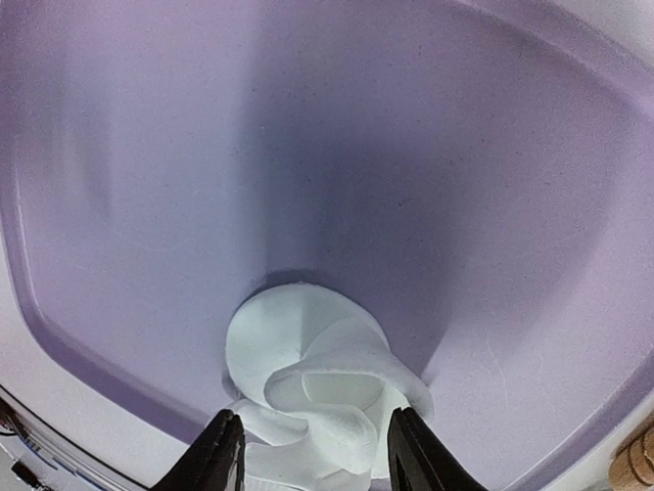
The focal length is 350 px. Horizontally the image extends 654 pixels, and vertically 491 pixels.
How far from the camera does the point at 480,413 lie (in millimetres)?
123

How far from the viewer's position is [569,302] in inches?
3.76

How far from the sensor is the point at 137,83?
97mm

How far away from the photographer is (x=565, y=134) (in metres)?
0.077

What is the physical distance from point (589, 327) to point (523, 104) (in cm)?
8.0

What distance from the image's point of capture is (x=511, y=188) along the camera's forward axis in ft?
0.285

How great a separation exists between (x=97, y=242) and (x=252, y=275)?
7.4 centimetres

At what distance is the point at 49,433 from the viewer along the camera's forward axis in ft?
0.897

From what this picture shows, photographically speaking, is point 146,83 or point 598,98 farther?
point 146,83

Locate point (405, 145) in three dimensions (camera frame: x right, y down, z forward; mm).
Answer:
(23, -27, 90)

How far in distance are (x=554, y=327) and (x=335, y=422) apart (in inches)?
3.16

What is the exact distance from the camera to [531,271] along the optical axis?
0.095m

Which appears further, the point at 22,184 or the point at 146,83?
the point at 22,184

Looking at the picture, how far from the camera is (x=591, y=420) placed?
0.112 meters

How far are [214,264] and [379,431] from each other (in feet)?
0.263

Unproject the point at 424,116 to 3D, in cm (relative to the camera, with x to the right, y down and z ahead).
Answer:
(2.7, -3.4, 8.5)

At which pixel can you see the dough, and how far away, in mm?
(317,394), 103 mm

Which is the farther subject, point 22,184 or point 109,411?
point 109,411
